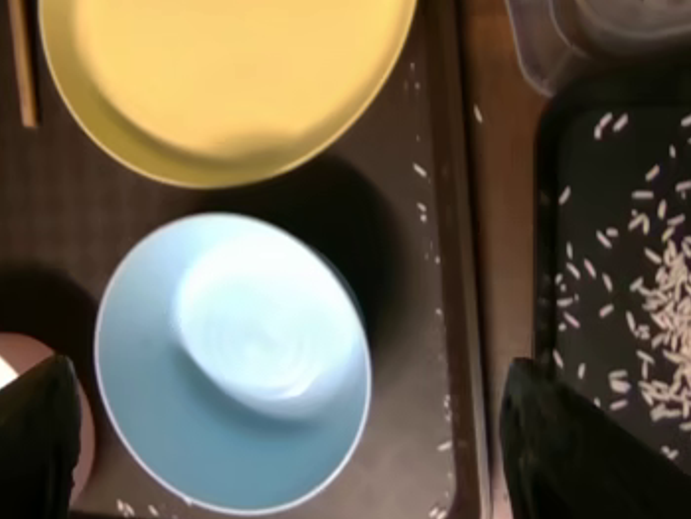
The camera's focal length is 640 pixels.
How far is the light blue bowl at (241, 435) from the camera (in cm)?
27.9
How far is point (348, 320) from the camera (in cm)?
27.9
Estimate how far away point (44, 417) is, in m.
0.082
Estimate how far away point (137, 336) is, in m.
0.293
